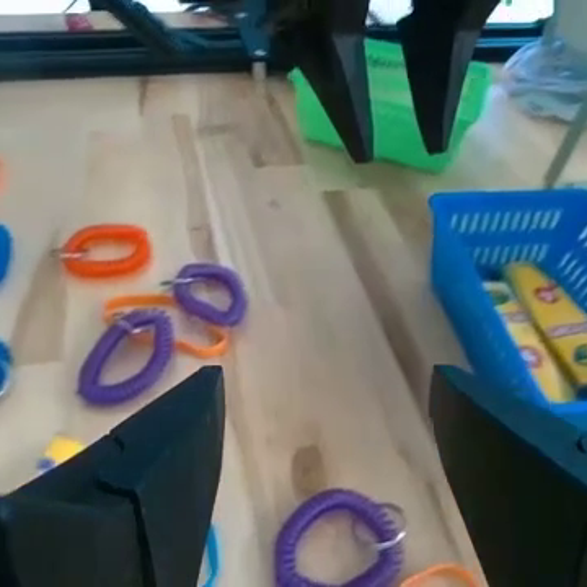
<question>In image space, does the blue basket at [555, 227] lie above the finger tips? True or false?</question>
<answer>True.</answer>
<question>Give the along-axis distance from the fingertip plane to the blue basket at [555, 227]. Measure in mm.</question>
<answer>244 mm.</answer>
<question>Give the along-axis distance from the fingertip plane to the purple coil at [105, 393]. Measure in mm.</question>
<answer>135 mm.</answer>
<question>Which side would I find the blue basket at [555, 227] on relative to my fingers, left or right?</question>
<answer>Right.</answer>
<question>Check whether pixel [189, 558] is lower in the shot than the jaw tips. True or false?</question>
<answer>True.</answer>
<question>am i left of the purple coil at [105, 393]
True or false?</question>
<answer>False.</answer>
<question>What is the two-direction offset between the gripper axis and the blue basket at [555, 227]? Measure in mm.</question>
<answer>164 mm to the right, 26 mm down.</answer>
